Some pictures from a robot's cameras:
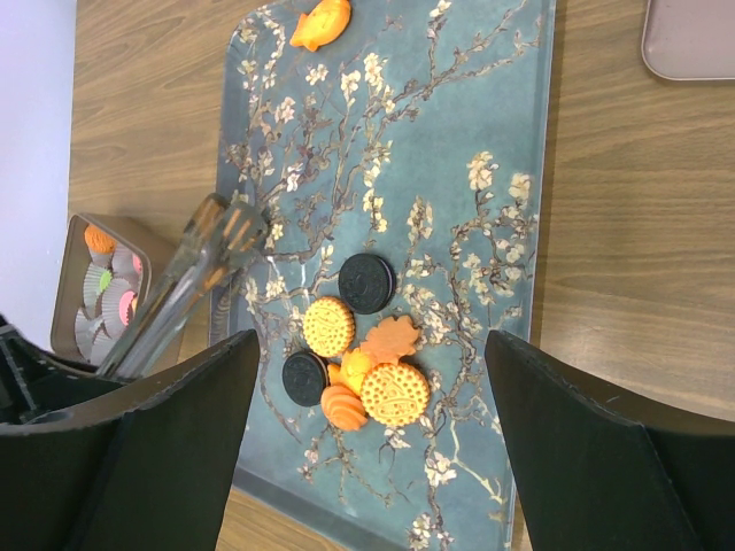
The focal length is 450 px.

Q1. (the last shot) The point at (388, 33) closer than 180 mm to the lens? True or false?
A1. false

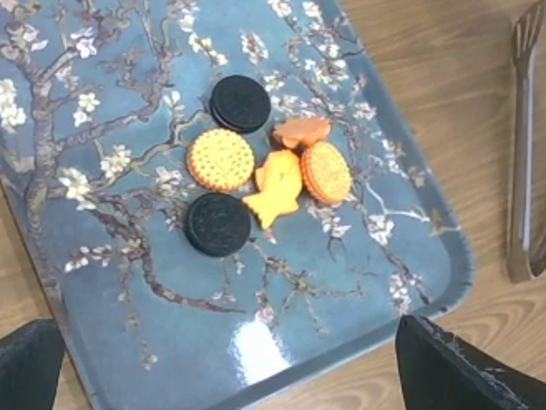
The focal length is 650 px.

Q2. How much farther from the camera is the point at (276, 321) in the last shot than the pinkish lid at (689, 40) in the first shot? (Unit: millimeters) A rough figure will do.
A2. 217 mm

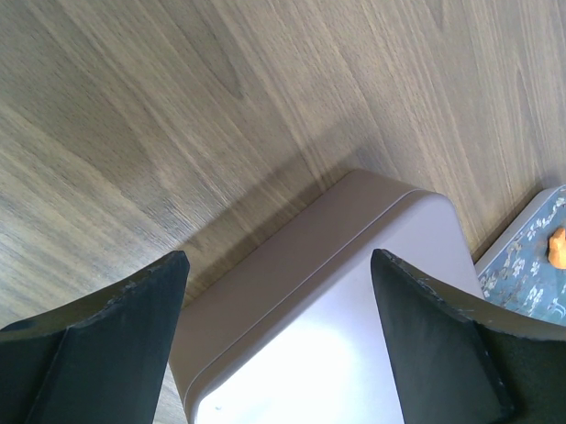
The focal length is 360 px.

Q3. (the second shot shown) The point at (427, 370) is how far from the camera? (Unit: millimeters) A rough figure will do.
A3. 128 mm

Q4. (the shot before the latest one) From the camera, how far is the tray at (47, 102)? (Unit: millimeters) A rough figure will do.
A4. 460 mm

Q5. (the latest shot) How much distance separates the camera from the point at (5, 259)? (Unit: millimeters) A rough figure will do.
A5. 162 mm

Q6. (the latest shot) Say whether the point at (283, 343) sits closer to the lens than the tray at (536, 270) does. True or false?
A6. true

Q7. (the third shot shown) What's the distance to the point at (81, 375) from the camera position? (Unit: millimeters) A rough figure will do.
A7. 73 mm

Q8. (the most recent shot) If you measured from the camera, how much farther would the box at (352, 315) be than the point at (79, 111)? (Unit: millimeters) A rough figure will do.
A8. 28 mm

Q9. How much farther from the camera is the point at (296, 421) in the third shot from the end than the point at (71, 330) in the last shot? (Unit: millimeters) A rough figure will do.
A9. 320 mm

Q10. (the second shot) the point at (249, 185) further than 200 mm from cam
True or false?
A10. true

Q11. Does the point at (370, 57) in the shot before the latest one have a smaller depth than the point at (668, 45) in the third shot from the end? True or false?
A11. false

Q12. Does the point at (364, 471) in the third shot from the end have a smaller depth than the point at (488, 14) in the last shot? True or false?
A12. false

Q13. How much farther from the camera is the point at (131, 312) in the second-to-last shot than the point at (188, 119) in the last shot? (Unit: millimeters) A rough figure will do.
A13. 240 mm

